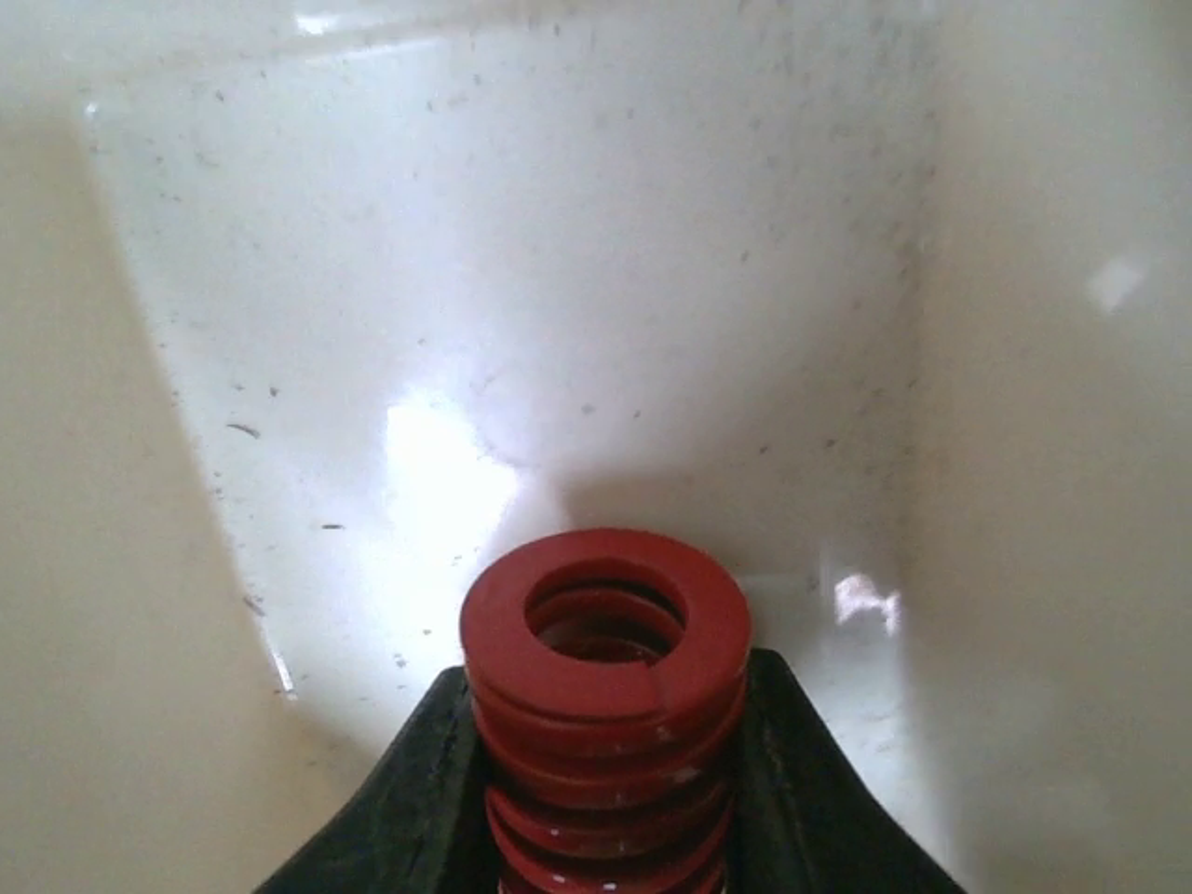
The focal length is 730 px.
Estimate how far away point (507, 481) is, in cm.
9.0
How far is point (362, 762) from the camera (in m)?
0.11
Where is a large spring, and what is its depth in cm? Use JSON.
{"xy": [606, 637], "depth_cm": 8.8}
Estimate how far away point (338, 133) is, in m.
0.07
